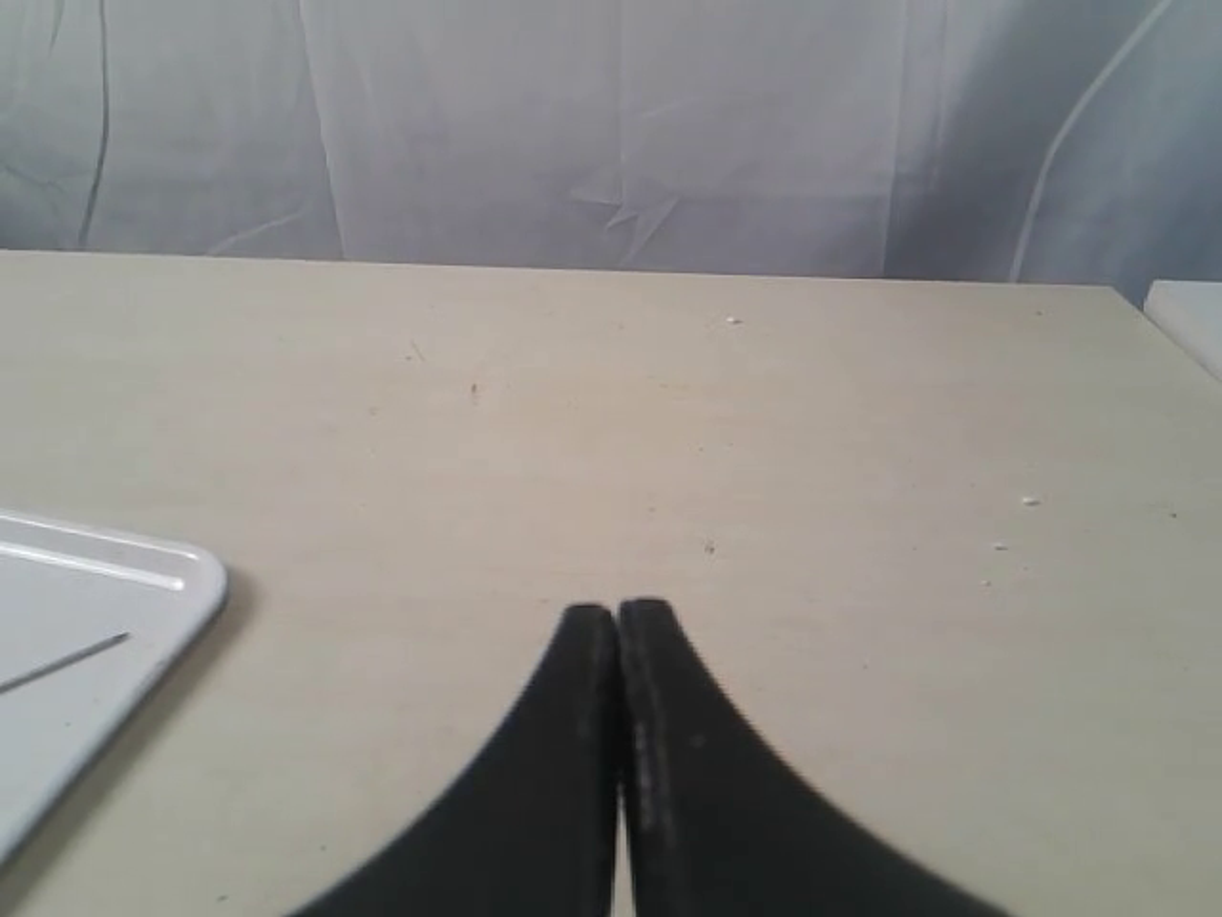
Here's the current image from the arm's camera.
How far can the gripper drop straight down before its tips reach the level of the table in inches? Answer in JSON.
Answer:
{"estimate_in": 7.1}
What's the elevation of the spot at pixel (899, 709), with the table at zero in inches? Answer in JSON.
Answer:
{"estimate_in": 0.0}
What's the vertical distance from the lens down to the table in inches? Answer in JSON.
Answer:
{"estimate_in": 10.7}
